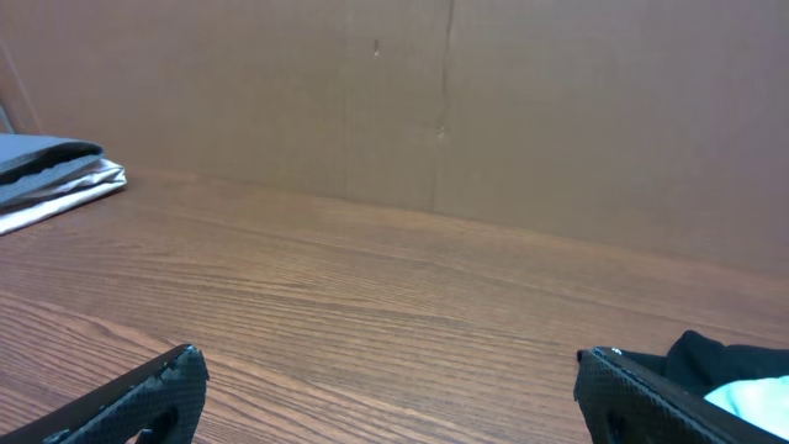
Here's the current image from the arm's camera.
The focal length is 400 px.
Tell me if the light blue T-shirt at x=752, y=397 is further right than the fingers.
Yes.
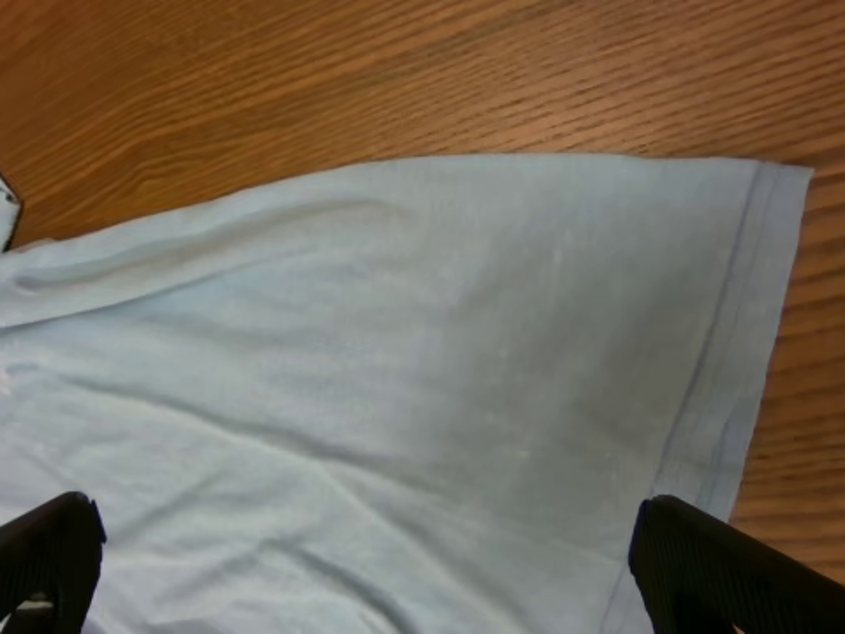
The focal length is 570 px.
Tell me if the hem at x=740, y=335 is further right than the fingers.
Yes.
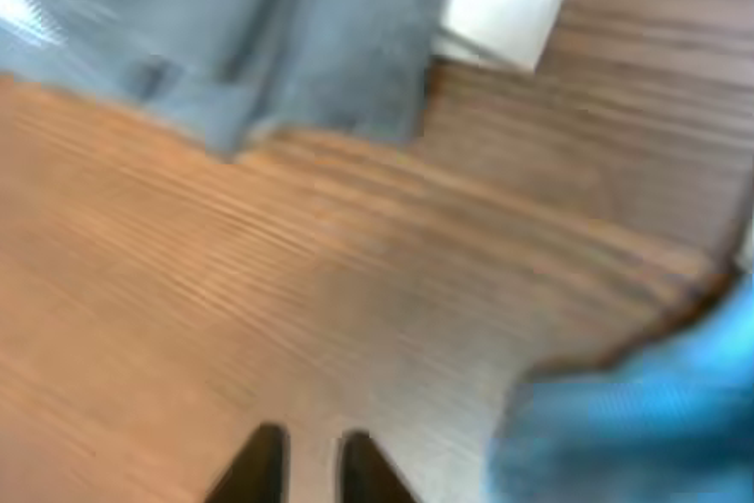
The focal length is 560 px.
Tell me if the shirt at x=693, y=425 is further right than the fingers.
Yes.
